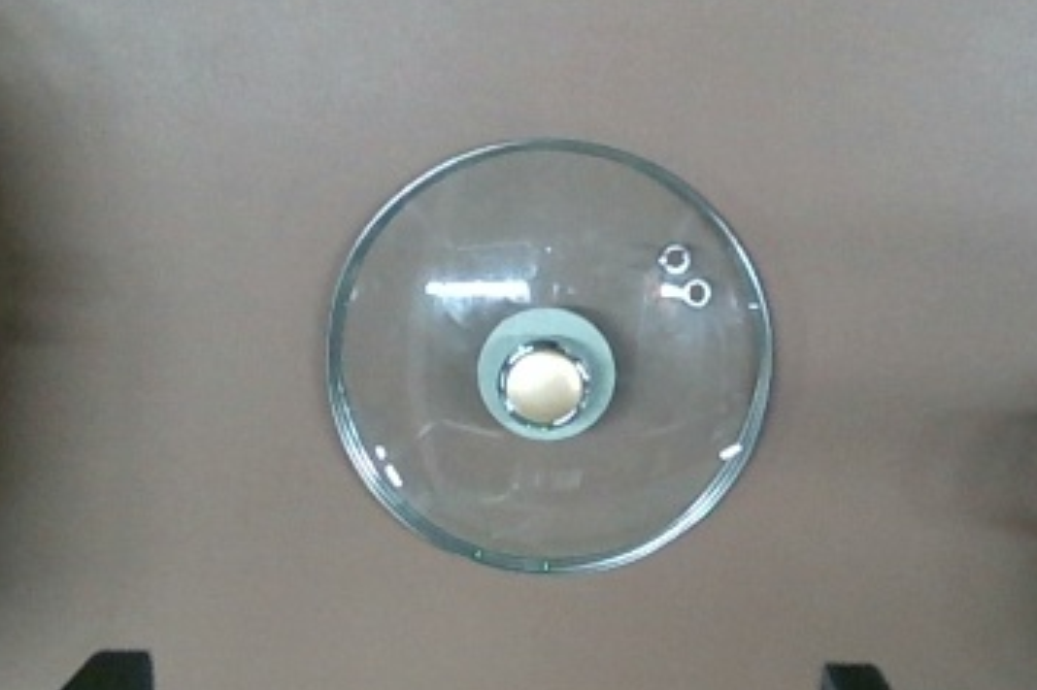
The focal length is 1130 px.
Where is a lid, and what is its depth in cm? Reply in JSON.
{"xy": [639, 432], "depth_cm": 61.9}
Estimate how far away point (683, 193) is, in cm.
59.7
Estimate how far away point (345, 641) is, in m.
0.644
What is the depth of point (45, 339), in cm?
61.8
